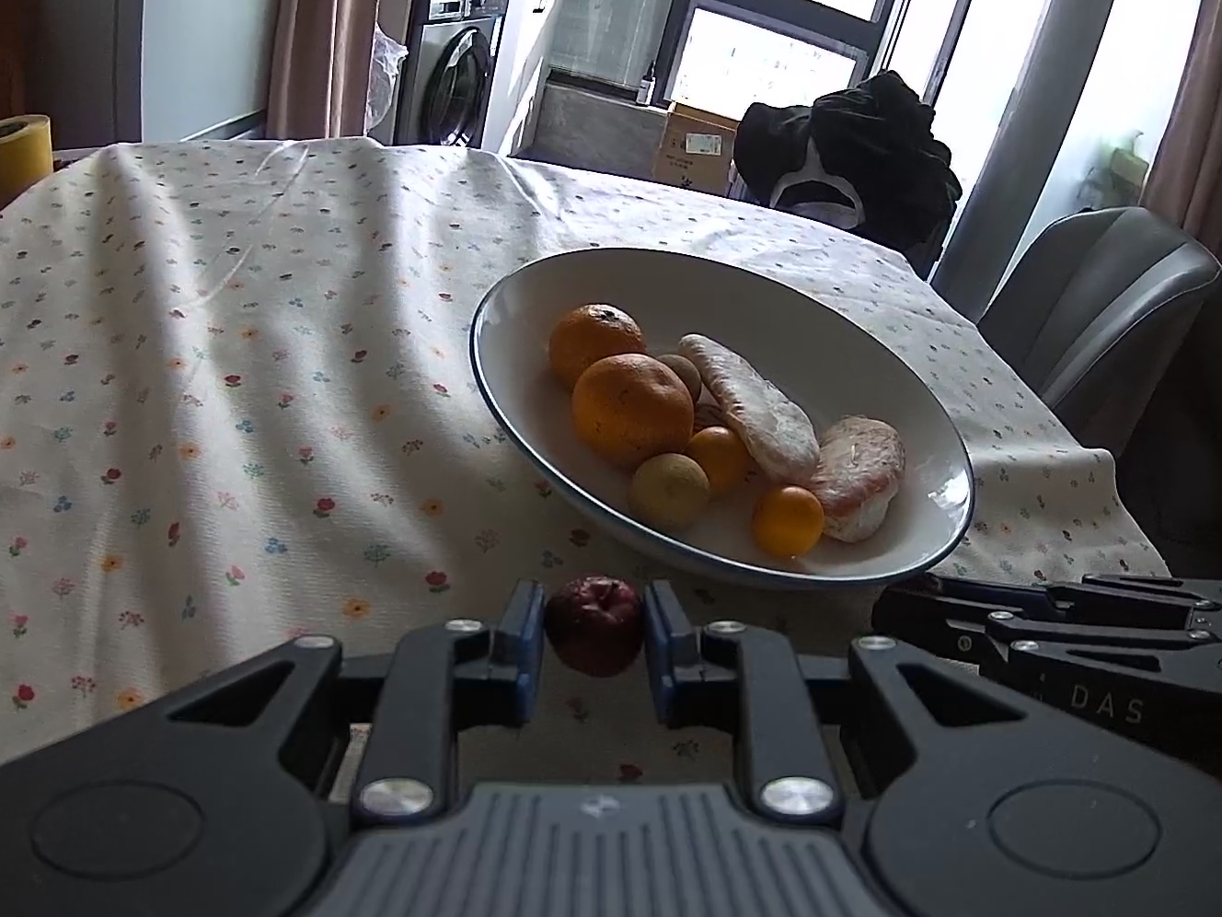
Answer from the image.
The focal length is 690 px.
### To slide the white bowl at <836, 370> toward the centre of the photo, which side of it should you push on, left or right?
Right.

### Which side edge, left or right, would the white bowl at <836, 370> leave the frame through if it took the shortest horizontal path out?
Right.

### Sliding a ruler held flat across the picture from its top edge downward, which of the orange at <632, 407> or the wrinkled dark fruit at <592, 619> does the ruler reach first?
The orange.

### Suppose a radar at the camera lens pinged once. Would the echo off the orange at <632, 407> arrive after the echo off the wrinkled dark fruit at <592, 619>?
Yes.

